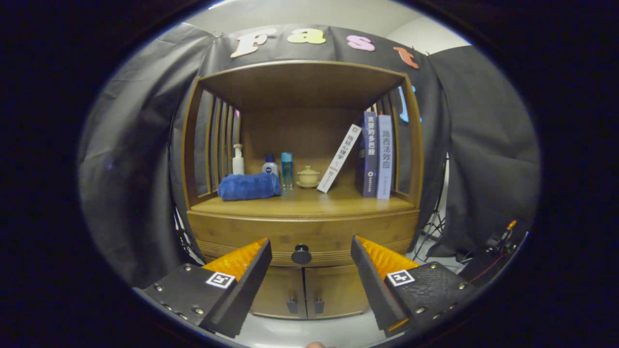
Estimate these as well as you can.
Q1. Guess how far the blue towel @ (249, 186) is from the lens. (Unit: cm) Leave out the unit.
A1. 38.5

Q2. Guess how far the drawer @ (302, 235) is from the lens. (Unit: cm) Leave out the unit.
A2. 29.5

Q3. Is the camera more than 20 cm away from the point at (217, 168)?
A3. yep

